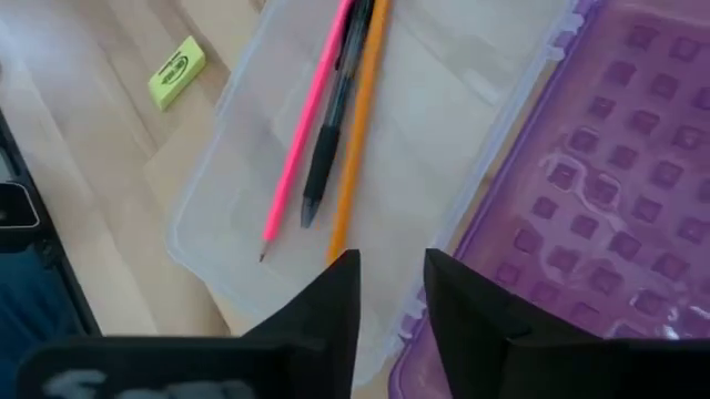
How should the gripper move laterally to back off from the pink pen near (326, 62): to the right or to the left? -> right
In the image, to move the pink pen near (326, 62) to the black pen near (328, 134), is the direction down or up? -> down
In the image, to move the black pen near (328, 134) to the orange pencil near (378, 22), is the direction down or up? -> up
